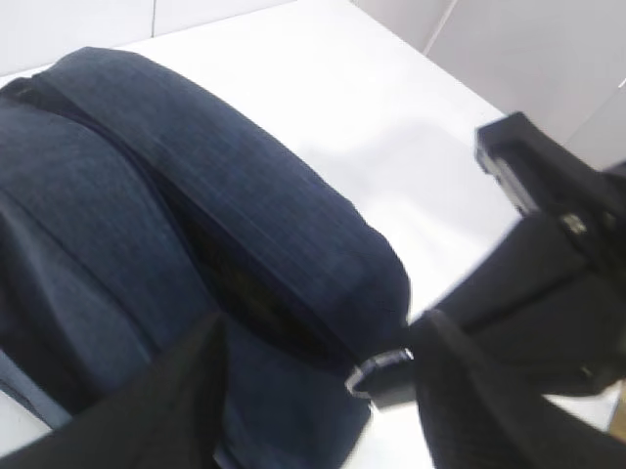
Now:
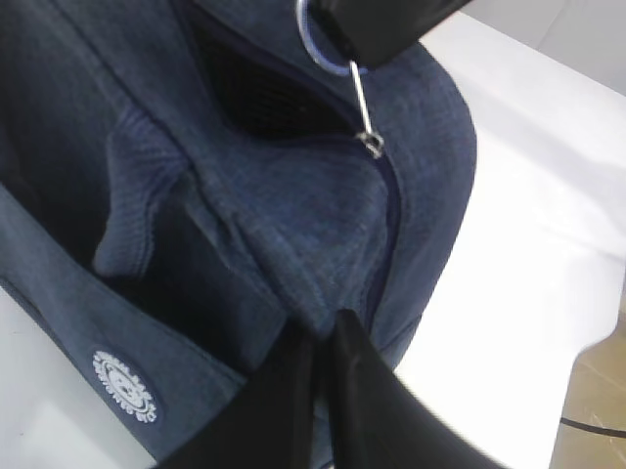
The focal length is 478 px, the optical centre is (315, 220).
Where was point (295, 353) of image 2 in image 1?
on the gripper
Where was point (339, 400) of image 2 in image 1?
on the gripper
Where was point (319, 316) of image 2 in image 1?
moved
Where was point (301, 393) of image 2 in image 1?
on the gripper
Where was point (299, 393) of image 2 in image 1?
on the gripper
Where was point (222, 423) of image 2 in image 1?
on the gripper
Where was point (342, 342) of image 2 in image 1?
on the gripper
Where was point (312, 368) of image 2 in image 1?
on the gripper
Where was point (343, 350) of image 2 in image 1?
on the gripper
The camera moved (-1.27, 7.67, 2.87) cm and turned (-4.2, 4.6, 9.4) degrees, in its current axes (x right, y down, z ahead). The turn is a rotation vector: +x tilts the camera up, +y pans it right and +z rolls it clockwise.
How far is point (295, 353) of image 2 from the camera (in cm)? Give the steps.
In image 1: it moves with the camera, so can't triangulate
Depth by eye: about 9.4 cm
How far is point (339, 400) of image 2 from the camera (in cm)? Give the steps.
In image 1: it moves with the camera, so can't triangulate
Depth by eye: about 8.1 cm
